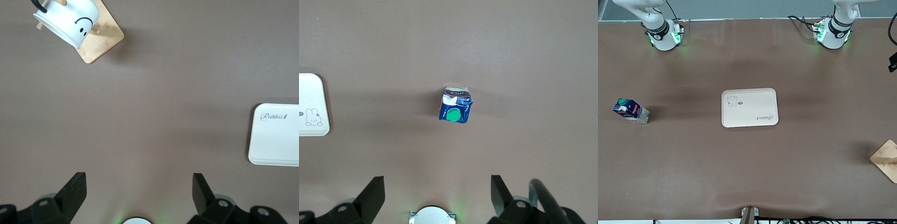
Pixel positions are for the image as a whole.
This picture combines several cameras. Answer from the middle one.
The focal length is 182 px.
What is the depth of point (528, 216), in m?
0.10
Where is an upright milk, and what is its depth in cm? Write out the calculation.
Location: (455, 105)
Endpoints: (441, 101), (470, 106)
Apparent size = sqrt((470 - 441)^2 + (106 - 101)^2) = 29 px
Physical size: about 7.0 cm
Depth = focal length * physical size / apparent size = 182 * 7.0 / 29 = 43.9 cm
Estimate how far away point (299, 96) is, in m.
0.62
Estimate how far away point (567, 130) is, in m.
0.65
